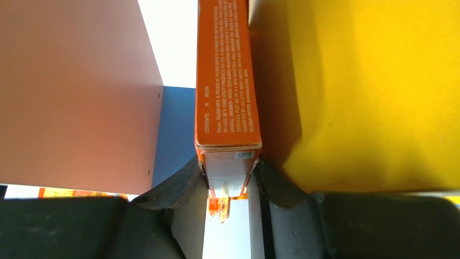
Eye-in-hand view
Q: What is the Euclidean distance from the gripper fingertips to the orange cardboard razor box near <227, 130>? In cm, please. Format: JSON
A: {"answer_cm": 6.5}
